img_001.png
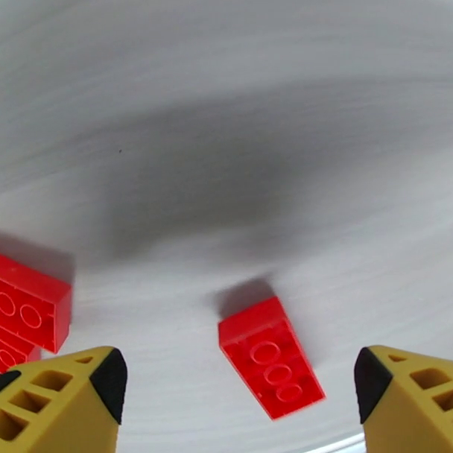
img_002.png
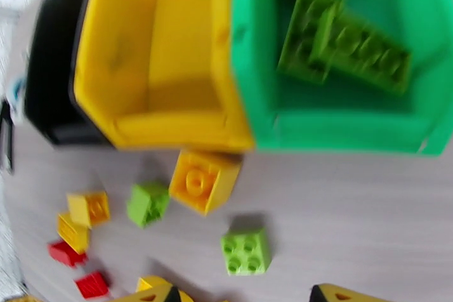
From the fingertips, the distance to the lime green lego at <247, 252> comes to 9.9 cm.
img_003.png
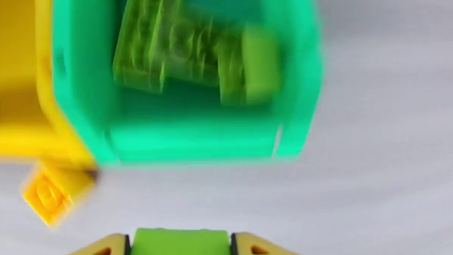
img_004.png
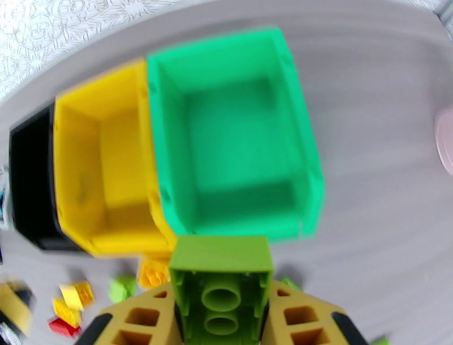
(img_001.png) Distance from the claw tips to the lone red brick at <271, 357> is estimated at 4.0 cm.
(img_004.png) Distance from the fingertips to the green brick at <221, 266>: 3.5 cm.
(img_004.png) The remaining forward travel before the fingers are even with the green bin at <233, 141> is 17.7 cm.
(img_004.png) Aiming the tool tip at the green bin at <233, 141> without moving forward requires 0.6 cm to the right and 0.1 cm up.
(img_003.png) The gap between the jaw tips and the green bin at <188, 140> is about 7.8 cm.
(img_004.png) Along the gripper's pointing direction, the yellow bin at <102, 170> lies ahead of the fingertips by 17.8 cm.
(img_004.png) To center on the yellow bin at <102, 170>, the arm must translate left.
